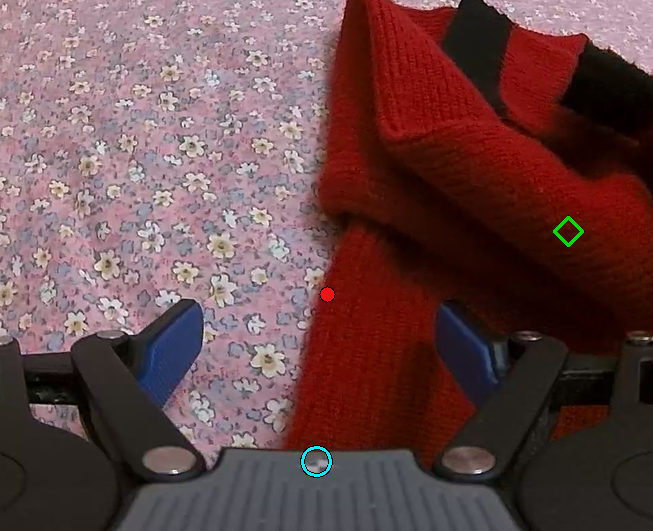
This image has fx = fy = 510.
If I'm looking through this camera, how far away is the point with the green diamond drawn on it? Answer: Approximately 14.5 centimetres
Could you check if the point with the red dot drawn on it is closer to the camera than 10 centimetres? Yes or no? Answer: No
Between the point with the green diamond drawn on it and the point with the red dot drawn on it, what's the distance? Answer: Approximately 8.6 centimetres
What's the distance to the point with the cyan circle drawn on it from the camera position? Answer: Approximately 6.5 centimetres
